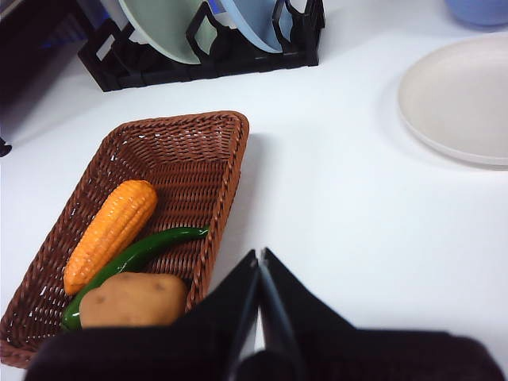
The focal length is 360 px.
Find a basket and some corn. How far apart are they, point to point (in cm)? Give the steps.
Basket: at (189, 155), depth ≈ 46.5 cm
Corn: at (128, 208), depth ≈ 38.1 cm
Gap in the image plane ≈ 8.1 cm
Depth gap = 46.5 − 38.1 = 8.4 cm
Total distance = √(gap in the image plane² + depth gap²) = √(8.1² + 8.4²) = 11.7 cm
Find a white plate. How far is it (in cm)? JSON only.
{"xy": [454, 90], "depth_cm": 43.1}
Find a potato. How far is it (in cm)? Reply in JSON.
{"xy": [131, 299], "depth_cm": 29.3}
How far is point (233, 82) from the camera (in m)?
0.588
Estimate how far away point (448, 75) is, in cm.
44.6
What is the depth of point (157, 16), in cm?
56.5
